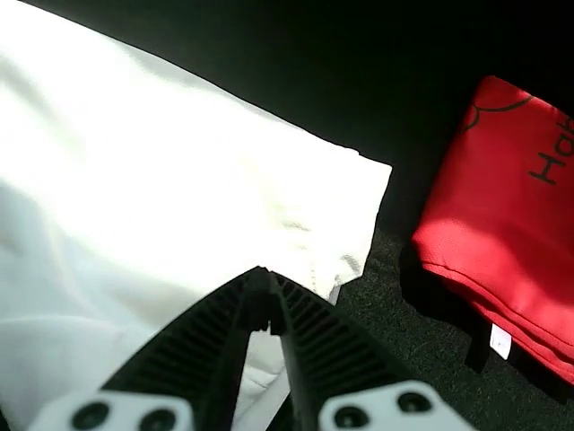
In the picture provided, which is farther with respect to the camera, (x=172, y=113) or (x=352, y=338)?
(x=172, y=113)

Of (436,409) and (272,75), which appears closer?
(436,409)

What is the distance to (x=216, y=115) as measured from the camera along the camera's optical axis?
22.3cm

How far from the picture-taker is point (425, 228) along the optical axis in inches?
8.98

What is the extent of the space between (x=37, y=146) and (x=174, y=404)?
0.18 metres

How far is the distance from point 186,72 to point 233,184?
0.227ft

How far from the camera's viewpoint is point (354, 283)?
0.772ft

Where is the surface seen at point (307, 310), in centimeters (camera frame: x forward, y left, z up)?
(11.0, -0.7, -2.7)

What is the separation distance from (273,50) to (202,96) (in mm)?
53

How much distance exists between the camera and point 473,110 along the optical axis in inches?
9.97

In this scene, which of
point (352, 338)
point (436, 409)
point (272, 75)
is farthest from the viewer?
point (272, 75)

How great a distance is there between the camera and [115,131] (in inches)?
8.41

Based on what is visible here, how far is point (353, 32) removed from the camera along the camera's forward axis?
0.26 metres

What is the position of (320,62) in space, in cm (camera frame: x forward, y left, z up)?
(24.8, -2.3, 8.9)

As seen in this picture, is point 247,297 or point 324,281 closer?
point 247,297

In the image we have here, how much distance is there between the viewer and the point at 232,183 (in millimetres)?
211

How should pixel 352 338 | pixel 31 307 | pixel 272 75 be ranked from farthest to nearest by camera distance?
1. pixel 272 75
2. pixel 31 307
3. pixel 352 338

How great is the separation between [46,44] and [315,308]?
0.643 feet

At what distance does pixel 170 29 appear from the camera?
227 mm

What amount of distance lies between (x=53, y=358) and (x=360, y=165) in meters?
0.18

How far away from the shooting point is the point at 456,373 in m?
0.24

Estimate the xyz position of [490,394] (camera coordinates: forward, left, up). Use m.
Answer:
(0.246, -0.125, -0.111)

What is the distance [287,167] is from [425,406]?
0.15m
